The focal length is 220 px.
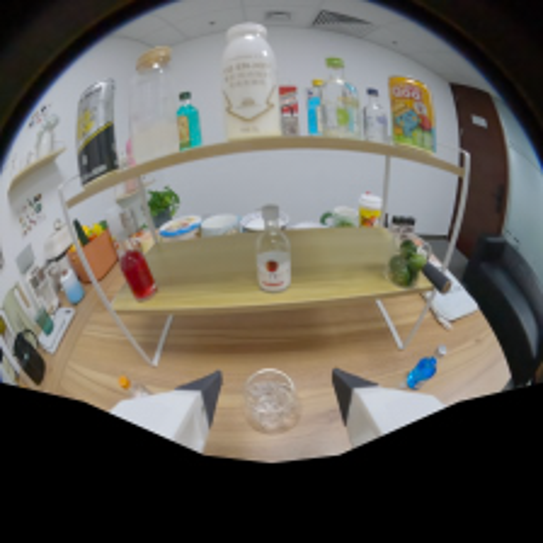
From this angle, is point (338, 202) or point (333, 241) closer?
point (333, 241)

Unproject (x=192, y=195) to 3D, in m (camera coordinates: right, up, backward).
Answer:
(-0.785, 0.776, -1.909)

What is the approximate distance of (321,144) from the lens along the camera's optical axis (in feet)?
0.463

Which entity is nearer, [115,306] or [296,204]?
[115,306]

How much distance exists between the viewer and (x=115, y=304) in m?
0.249

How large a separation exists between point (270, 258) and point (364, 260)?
6.27 inches

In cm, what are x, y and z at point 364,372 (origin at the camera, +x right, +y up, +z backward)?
(15.9, -16.9, -30.8)

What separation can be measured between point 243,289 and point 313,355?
0.617 ft

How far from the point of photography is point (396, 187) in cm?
189.5

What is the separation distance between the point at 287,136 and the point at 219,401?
354 millimetres

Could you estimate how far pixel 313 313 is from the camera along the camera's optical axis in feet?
1.417

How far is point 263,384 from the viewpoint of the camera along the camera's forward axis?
262mm

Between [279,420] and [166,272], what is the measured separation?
0.898 feet

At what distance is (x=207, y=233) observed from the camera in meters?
0.605

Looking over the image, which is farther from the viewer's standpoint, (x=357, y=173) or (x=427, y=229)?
(x=427, y=229)

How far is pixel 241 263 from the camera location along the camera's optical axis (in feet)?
1.026

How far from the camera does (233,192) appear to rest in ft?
6.338

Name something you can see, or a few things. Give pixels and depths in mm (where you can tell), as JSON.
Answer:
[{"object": "small blue bottle", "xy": [420, 369], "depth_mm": 243}, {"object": "large white jug", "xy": [250, 81]}, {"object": "yellow packet", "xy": [413, 112]}, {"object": "clear carafe", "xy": [275, 250]}, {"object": "two-tier shelf", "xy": [292, 141], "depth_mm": 140}, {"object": "small green plant", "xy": [161, 202], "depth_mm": 1234}]
